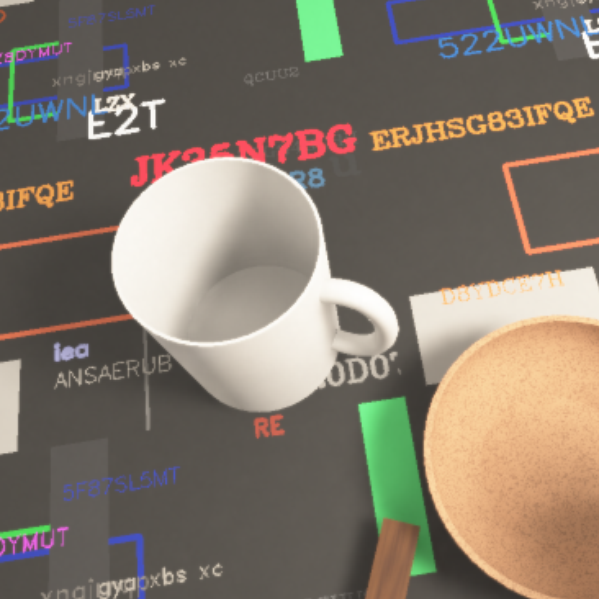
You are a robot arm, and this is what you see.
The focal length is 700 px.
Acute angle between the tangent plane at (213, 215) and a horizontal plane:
89°
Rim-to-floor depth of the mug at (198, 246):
8.8 centimeters
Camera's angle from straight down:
26°
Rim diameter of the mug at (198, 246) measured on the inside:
7.8 centimeters
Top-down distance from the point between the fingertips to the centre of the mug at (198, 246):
14.7 centimeters
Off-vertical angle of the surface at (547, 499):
90°
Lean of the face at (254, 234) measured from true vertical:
1°
